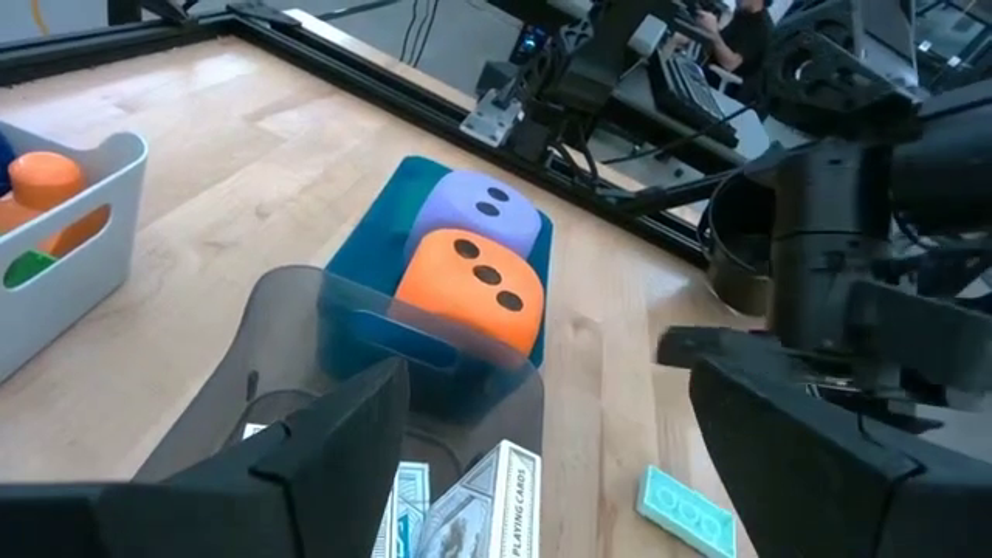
What left-right shift would put the TCP in line with the purple die @ [482, 210]? Give it in cm. A rough figure will do.
It's 2 centimeters left.

Check: the orange die @ [470, 290] lies to the left of the end effector?
Yes.

Can you tell how far the orange die @ [470, 290] is from the camera? Give it in cm. A rough figure will do.
Somewhere near 27 centimeters.

